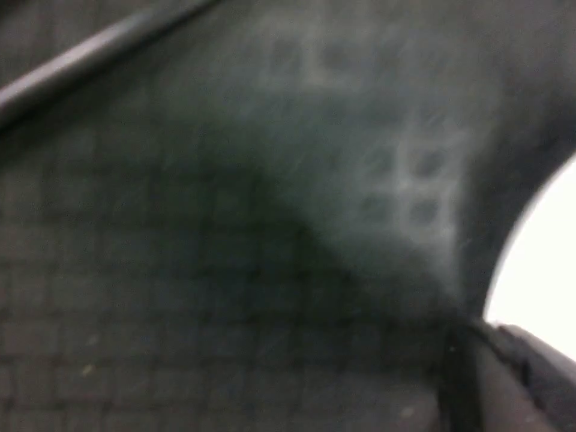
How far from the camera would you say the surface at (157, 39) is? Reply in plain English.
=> Measured from the camera, the surface at (157, 39) is 11.3 cm away.
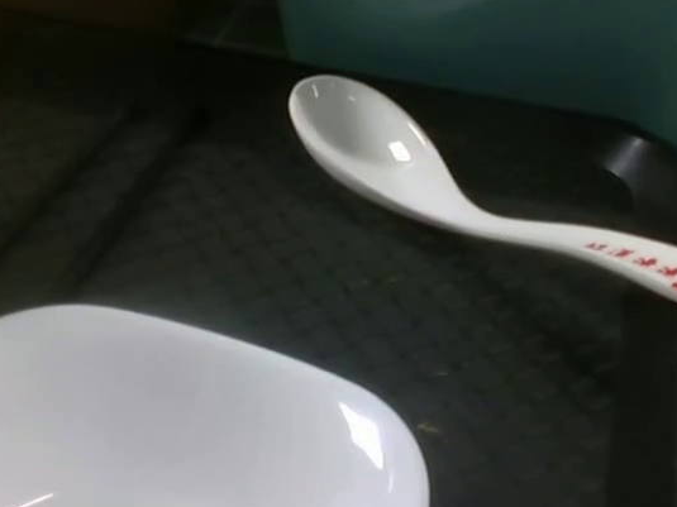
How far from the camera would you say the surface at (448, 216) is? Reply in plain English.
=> Measured from the camera, the surface at (448, 216) is 35.8 cm away.
